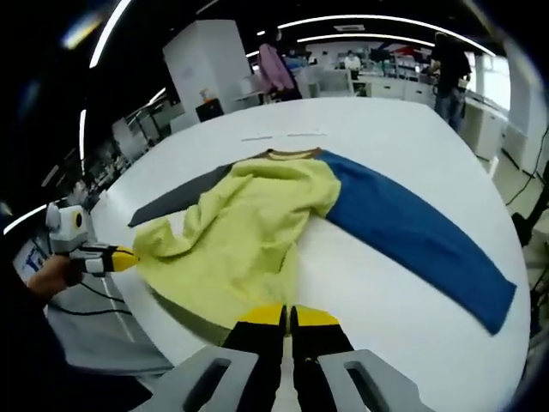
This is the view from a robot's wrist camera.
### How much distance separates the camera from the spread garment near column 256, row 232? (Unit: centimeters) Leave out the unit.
25.1

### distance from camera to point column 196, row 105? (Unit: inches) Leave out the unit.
93.9

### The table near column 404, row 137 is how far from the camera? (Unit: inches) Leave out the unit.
13.6

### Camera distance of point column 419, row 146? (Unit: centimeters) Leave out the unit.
30.9

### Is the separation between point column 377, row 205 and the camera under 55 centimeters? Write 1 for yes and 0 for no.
1

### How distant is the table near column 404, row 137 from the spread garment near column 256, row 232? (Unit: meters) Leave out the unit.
0.412

